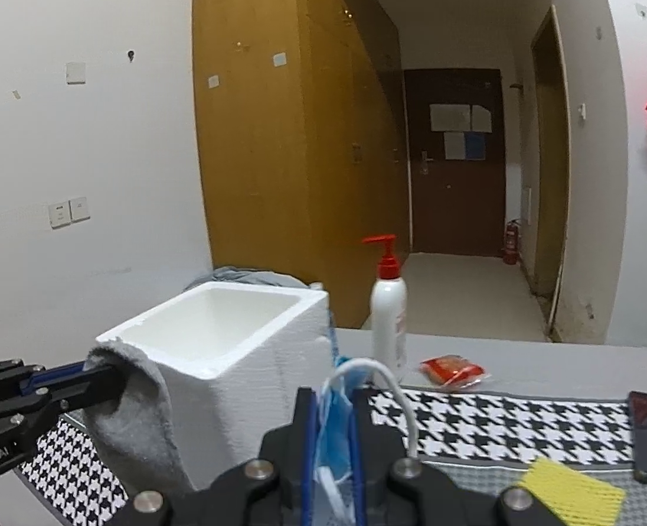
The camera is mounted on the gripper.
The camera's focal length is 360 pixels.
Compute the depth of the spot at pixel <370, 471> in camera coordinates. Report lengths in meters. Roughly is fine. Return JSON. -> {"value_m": 0.07}
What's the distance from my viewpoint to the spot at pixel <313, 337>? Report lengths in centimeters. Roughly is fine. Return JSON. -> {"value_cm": 35}
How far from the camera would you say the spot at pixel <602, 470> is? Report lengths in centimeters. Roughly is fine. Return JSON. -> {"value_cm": 25}
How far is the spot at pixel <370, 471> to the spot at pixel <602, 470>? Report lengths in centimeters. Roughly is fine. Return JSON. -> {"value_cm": 37}
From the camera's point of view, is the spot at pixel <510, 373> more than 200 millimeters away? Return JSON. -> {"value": true}
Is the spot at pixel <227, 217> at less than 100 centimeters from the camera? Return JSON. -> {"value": false}
